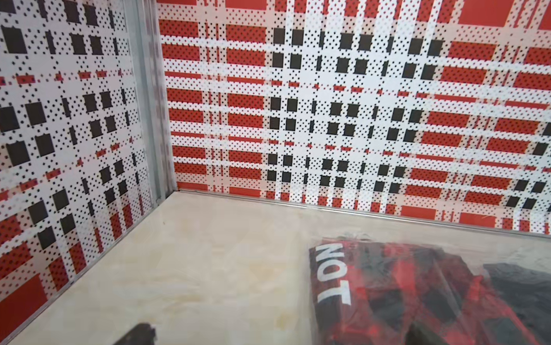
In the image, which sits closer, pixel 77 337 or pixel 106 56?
pixel 77 337

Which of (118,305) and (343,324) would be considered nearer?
(343,324)

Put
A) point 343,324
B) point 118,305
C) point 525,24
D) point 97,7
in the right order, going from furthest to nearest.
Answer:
point 525,24 → point 97,7 → point 118,305 → point 343,324

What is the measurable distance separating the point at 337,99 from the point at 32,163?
1.442ft

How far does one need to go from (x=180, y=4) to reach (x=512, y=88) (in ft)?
1.834

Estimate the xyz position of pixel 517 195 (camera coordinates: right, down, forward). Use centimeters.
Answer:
(46.2, 4.3, 49.3)

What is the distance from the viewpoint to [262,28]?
0.443m

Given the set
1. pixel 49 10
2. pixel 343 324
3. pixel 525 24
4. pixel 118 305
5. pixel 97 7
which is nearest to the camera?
pixel 343 324

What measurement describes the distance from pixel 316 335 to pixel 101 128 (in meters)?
0.398

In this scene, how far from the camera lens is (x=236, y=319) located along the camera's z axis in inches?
10.70

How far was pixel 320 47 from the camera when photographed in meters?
0.444

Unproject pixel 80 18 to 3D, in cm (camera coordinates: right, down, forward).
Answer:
(-24.8, -18.3, 34.3)

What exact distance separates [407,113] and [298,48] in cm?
21.8

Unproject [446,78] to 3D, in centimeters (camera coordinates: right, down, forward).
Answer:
(28.3, -14.4, 43.8)

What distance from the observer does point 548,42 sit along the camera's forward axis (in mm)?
404

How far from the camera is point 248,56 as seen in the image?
1.518ft

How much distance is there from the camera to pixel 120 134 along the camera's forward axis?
0.436 meters

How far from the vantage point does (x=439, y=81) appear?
44.1cm

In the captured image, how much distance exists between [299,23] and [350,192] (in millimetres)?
304

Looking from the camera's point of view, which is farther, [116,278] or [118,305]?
[116,278]

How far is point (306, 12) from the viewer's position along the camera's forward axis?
42.7 cm

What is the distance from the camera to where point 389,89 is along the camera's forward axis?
0.455 meters

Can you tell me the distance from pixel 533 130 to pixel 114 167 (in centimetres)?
71.2
